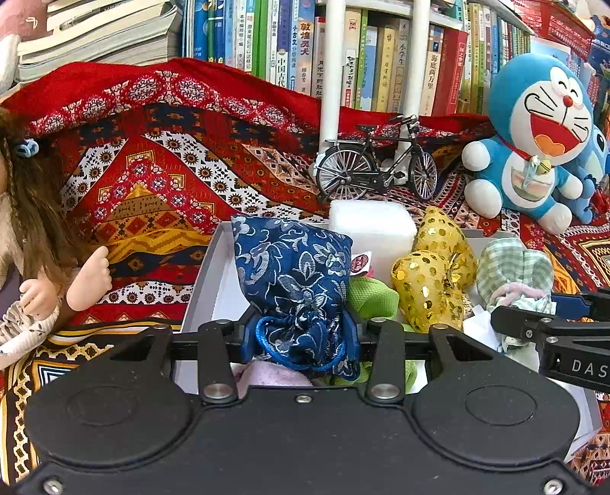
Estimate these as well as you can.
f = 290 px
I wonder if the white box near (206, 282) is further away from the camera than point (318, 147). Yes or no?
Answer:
no
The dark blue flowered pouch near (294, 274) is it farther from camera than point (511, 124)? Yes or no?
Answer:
no
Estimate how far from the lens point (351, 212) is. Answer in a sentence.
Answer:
That's 21.1 cm.
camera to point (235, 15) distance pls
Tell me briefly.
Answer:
Estimated at 21.4 cm.
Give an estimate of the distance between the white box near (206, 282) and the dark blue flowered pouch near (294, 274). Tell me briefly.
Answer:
Straight line: 9.7 cm.
